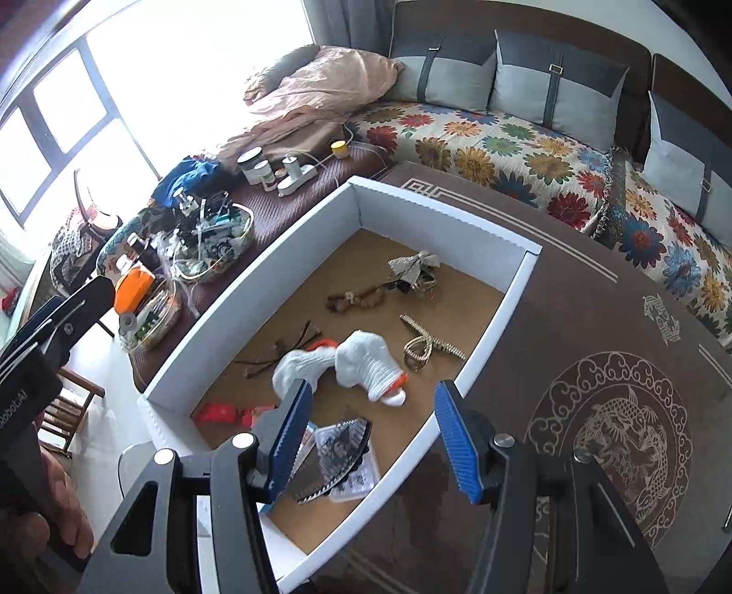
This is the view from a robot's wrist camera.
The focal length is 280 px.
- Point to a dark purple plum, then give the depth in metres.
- Not found.
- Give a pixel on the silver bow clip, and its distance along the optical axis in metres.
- (412, 267), 0.367 m
